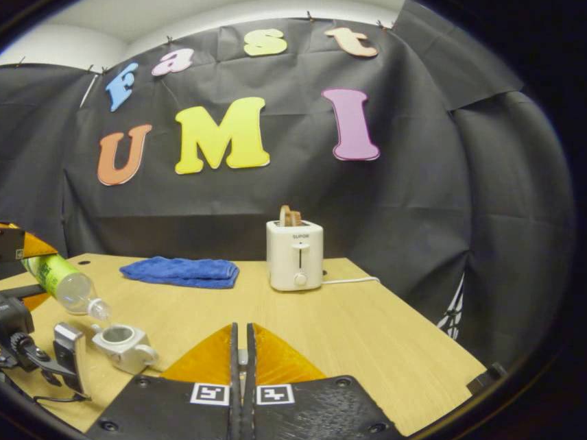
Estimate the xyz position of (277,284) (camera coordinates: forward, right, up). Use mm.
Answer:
(487, -34, -169)

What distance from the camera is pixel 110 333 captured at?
161 millimetres

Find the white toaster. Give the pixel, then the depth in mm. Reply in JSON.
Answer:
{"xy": [294, 254], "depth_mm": 473}

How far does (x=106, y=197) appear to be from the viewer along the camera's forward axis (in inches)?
27.19

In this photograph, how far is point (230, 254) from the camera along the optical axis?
0.72 m

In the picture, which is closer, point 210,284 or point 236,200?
point 210,284

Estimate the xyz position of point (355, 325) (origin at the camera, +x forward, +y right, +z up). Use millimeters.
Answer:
(323, 116, -198)

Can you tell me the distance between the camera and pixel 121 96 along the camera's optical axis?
2.264ft

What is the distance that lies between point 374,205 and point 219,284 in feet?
1.79

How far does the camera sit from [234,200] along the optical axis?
2.301 feet

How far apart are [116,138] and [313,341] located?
1147 mm

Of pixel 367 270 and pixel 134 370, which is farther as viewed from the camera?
pixel 367 270

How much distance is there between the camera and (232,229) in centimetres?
70.5

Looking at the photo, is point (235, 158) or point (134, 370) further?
point (235, 158)

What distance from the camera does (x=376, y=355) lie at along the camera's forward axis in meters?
0.23

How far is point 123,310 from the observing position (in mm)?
305

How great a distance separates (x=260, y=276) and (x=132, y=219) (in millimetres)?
587

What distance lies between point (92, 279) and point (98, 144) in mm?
799
